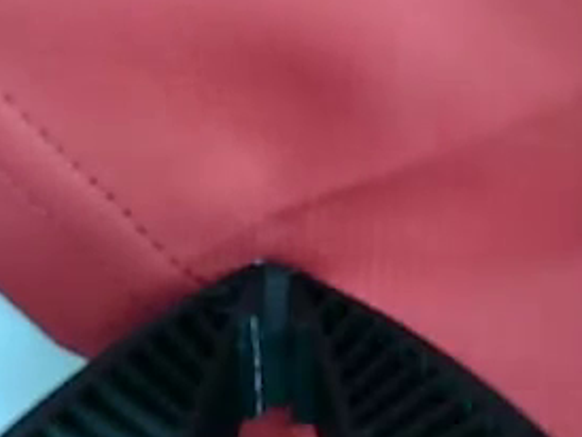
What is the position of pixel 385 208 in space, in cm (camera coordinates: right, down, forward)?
(1.3, -0.1, 13.4)

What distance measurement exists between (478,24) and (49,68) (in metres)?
0.055

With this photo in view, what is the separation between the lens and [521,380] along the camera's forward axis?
147 millimetres

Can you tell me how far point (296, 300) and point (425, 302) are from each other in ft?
0.087

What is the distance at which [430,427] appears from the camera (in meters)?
0.095

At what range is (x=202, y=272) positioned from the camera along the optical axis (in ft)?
0.432

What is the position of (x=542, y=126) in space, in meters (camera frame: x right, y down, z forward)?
(0.035, -0.013, 0.133)

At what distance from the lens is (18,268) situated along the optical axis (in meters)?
0.128

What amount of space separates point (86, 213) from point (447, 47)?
0.169 ft

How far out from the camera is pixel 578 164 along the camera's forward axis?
136 millimetres

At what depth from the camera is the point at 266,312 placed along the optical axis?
0.123 m

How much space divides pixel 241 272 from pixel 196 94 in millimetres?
25

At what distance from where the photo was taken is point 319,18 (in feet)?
0.393

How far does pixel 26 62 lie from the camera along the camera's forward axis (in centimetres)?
11.6

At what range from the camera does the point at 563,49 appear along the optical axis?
0.421ft

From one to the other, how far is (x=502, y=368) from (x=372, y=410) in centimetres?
5.3

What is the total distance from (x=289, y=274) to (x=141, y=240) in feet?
0.066

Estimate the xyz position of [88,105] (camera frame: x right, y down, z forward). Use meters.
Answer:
(-0.025, -0.014, 0.120)
